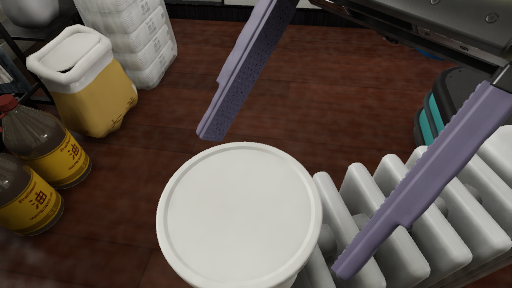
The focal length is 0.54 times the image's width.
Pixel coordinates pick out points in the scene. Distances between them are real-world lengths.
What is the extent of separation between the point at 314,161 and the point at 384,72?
66.1 centimetres

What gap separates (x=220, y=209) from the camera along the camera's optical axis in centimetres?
18.5

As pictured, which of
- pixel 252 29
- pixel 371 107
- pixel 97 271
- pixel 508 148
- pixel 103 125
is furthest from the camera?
pixel 371 107

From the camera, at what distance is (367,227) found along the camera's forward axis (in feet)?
0.486

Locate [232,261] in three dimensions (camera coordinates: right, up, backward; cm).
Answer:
(-1.4, -6.8, -16.3)

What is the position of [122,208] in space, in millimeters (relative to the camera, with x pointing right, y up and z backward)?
(-441, -213, -931)

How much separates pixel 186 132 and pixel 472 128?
1.085 meters

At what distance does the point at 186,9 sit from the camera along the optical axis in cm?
171.5

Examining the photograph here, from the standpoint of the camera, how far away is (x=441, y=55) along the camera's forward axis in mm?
159

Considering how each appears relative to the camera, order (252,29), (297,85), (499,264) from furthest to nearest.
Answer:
1. (297,85)
2. (499,264)
3. (252,29)

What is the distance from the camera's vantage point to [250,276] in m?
0.158

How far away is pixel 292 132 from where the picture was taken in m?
1.125

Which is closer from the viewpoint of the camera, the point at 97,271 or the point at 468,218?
the point at 468,218

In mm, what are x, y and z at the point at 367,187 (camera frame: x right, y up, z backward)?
(114, -44, -288)

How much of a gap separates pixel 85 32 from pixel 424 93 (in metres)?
1.406

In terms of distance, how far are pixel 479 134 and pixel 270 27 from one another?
0.142 meters

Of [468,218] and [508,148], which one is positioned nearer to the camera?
[468,218]

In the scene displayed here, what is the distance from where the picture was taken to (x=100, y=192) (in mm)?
973

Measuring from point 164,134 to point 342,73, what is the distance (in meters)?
0.872

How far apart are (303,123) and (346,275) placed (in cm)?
102.6

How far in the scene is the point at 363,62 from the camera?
1414 mm

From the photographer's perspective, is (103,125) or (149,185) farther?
(103,125)

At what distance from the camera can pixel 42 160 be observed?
33.99 inches
